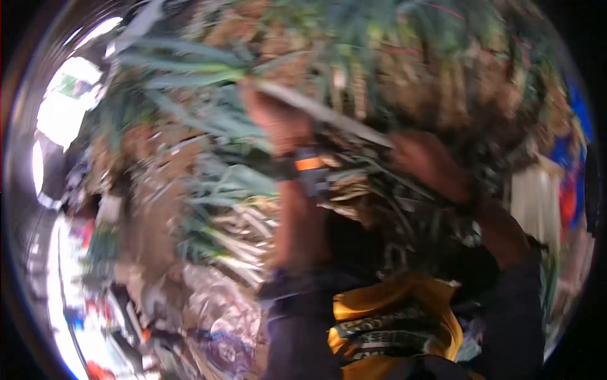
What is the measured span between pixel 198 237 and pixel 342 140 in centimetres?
87.0

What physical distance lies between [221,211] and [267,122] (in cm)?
74.8

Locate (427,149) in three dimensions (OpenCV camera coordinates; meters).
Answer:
(0.200, -0.063, 0.266)

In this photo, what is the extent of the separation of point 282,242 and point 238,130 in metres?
0.673

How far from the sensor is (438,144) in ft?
0.856

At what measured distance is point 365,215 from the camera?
74.9 cm

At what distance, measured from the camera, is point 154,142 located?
116.6cm

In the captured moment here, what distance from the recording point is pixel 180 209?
99.6 cm

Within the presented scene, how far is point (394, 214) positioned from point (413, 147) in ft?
1.419

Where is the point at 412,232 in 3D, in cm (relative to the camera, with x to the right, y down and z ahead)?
(39.3, 16.2, 62.1)

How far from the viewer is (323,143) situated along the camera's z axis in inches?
30.02

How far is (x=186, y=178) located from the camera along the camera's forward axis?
1.012 m

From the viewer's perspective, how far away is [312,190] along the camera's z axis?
275mm

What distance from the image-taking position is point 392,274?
2.250 ft

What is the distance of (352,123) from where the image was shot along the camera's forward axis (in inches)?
12.65

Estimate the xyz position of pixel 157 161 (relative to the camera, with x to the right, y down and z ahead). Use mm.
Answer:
(-1100, -199, 1149)
